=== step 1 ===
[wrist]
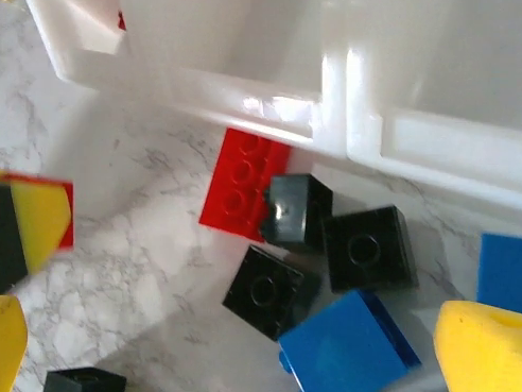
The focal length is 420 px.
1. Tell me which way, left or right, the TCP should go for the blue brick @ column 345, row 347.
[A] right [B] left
[A]
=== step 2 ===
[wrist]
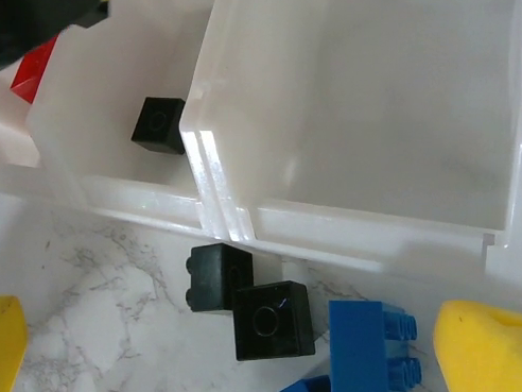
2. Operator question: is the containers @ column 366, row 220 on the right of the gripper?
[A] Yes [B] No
[A]
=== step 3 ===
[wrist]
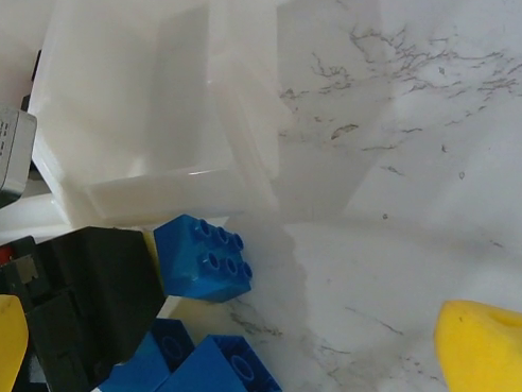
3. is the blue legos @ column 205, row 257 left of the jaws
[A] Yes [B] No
[A]
